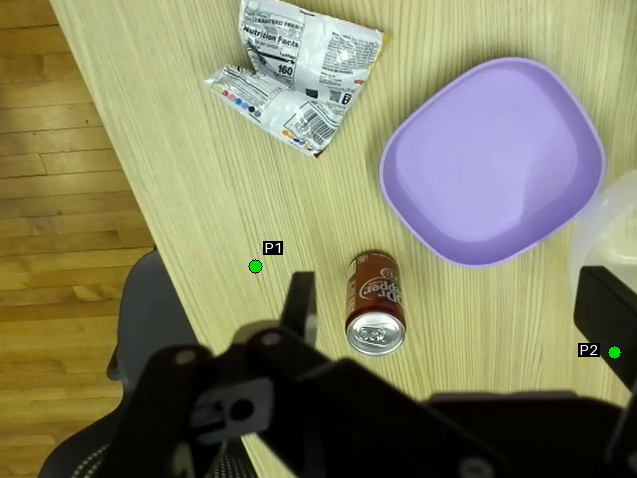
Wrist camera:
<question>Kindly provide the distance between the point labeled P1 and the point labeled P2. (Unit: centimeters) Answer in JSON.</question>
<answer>{"result_cm": 43}</answer>
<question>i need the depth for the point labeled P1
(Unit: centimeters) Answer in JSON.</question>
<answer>{"result_cm": 54}</answer>
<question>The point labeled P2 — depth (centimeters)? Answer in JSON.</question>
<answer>{"result_cm": 13}</answer>
